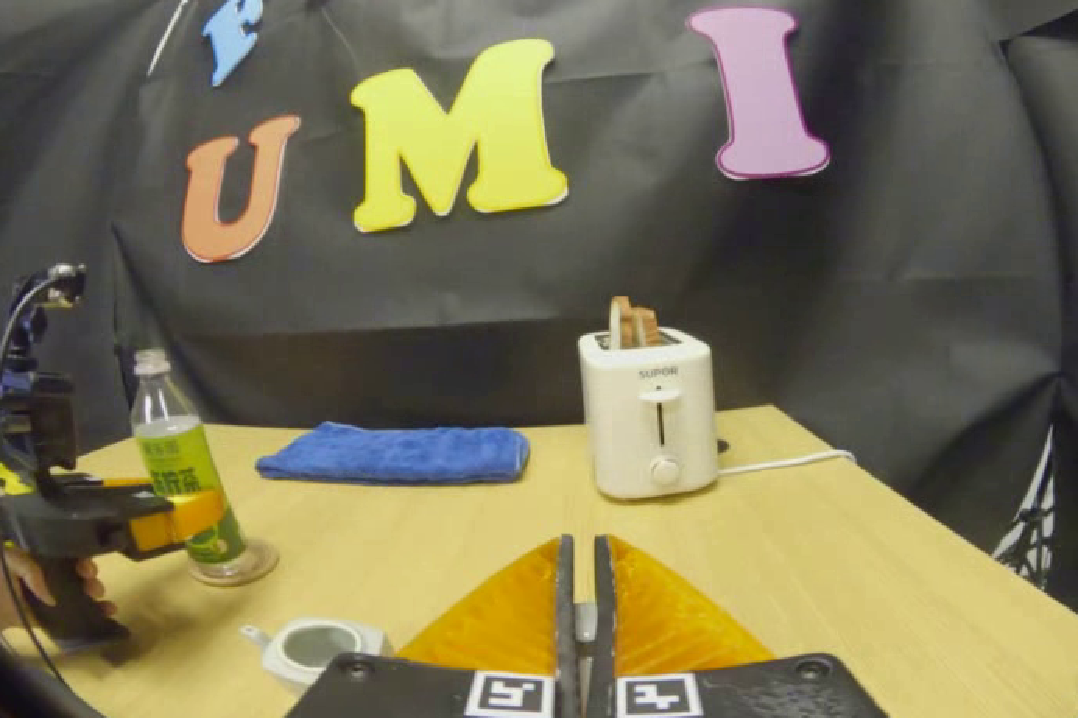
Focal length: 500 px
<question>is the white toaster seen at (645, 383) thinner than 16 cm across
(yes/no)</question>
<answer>Yes</answer>
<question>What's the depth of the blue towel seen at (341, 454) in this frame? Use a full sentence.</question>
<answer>The blue towel seen at (341, 454) lies at roughly 56.9 cm from the camera.</answer>
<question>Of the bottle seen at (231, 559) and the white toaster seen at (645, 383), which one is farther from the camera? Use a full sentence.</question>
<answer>Seen from the camera, of the white toaster seen at (645, 383) and the bottle seen at (231, 559) the further one is the white toaster.</answer>
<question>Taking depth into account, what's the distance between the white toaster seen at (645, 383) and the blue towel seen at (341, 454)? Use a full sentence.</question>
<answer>distance from the white toaster seen at (645, 383) to the blue towel seen at (341, 454) is roughly 41.6 cm</answer>
